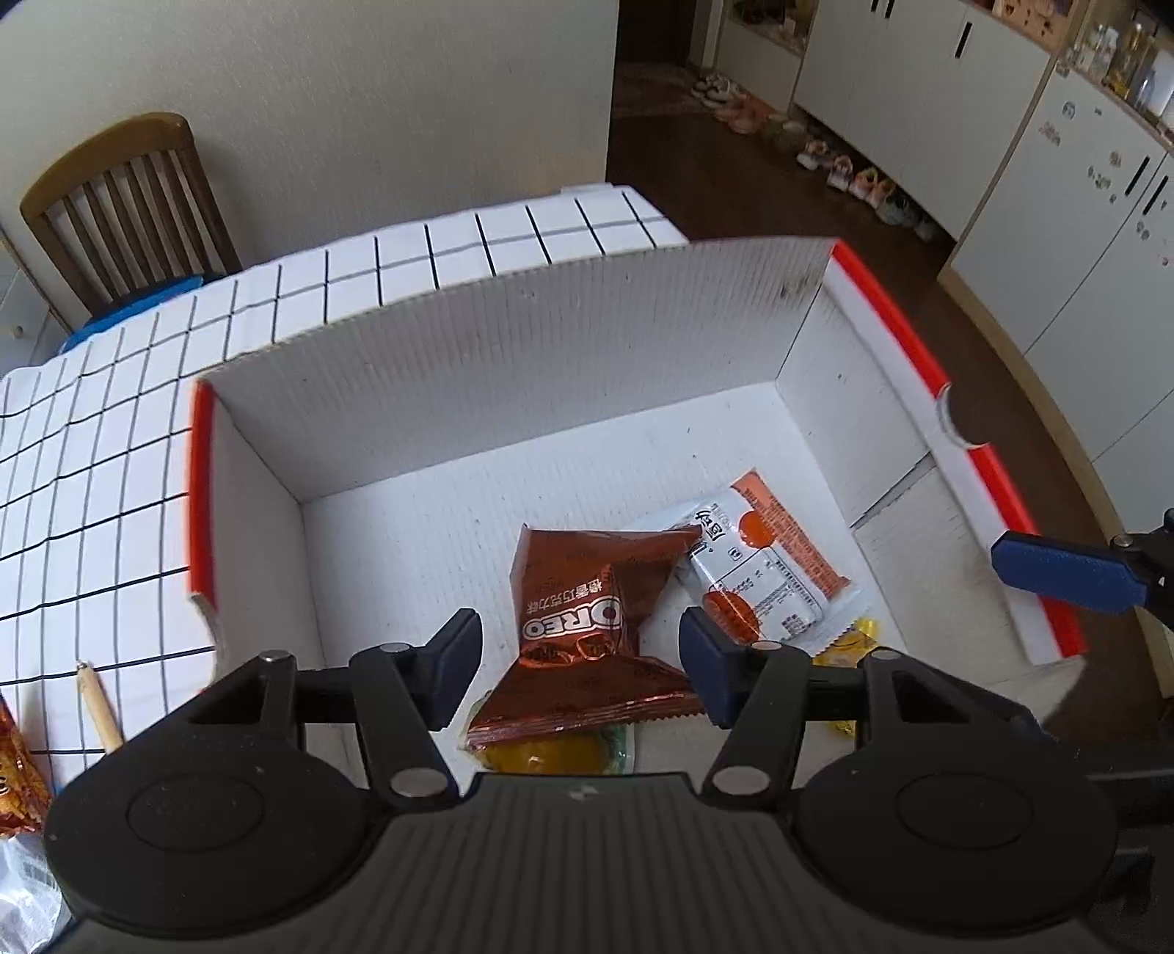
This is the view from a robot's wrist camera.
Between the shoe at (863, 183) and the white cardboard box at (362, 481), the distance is 210.3 cm.
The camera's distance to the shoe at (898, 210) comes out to 154.3 cm.
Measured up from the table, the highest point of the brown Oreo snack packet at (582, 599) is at 6.0 cm.
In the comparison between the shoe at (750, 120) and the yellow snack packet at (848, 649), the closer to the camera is the yellow snack packet.
